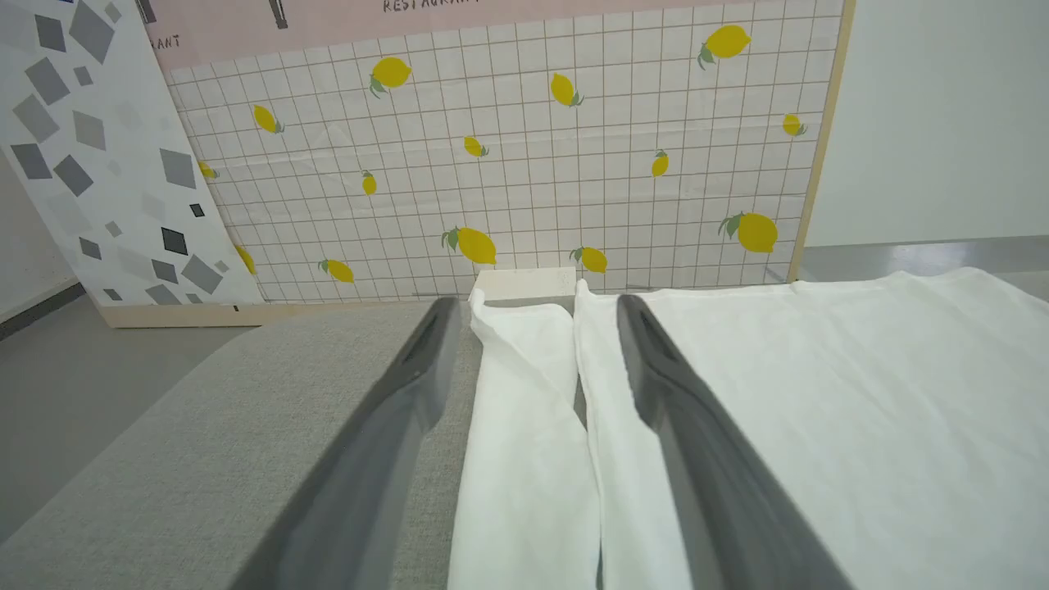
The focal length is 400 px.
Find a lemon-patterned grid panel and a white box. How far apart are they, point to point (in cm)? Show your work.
Lemon-patterned grid panel: pixel (507, 156), depth: about 79.1 cm
White box: pixel (525, 280), depth: about 86.7 cm
Offset across the image: about 24.9 cm
Depth offset = 86.7 - 79.1 = 7.6 cm
Total distance = sqrt(offset across the image^2 + depth offset^2) = sqrt(24.9^2 + 7.6^2) = 26.0 cm
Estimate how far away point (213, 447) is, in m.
0.247
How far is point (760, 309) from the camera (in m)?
0.311
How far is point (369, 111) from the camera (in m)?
0.769
